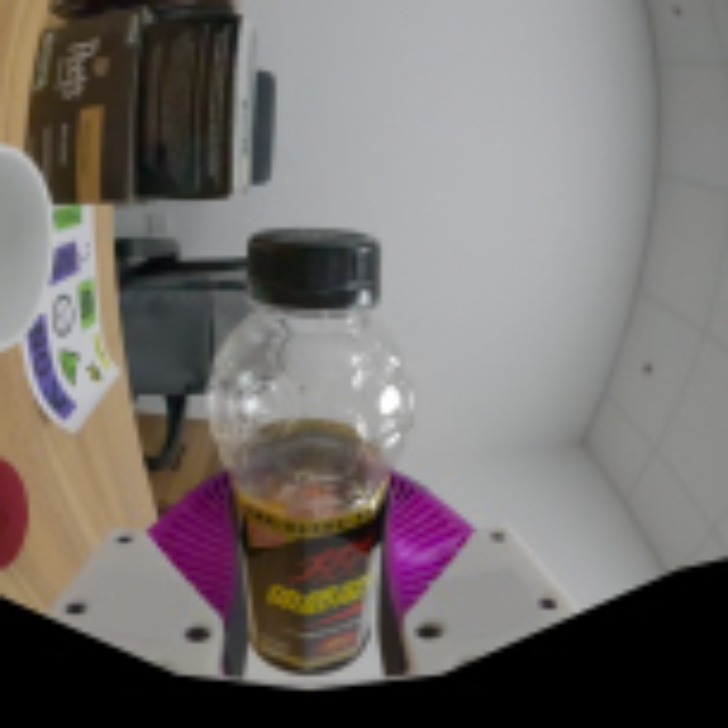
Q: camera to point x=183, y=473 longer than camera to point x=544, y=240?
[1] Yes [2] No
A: [2] No
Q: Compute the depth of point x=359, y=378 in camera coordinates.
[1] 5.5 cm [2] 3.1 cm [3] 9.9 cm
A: [3] 9.9 cm
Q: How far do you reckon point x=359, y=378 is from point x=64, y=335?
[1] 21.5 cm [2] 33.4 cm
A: [2] 33.4 cm
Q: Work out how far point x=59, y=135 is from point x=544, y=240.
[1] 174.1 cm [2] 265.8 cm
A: [1] 174.1 cm
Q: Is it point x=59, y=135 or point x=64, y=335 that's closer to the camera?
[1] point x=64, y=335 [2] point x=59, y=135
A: [2] point x=59, y=135
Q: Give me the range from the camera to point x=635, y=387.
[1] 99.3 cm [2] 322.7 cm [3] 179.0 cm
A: [3] 179.0 cm
